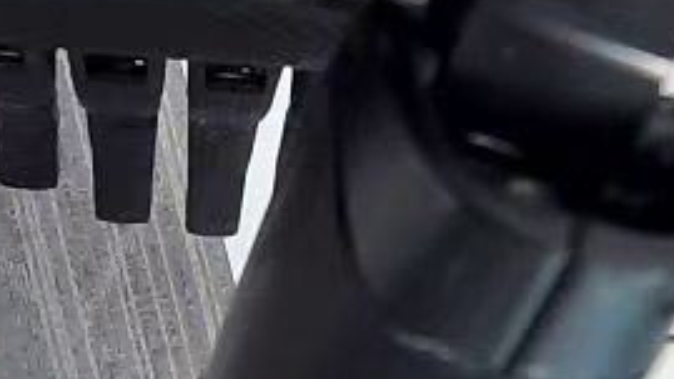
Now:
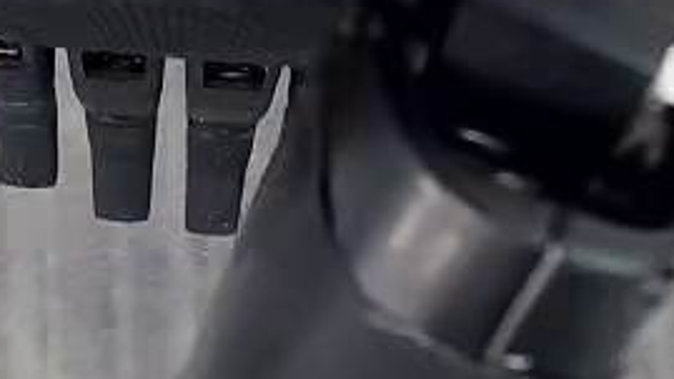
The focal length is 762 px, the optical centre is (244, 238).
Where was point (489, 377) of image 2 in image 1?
on the gripper
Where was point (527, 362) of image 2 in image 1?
on the gripper
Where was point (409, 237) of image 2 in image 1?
moved
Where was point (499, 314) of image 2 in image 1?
on the gripper
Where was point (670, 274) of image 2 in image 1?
on the gripper
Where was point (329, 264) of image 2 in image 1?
on the gripper
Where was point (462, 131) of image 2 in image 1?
on the gripper
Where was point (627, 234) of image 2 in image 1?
on the gripper
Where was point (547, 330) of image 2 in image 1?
on the gripper
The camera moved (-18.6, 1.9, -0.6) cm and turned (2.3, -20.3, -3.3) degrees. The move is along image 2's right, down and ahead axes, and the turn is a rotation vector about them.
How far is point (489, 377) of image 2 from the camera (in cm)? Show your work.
Same point in image 1: it moves with the camera, so can't triangulate
Depth: about 5.1 cm
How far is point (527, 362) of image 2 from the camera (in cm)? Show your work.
Same point in image 1: it moves with the camera, so can't triangulate
Depth: about 5.0 cm
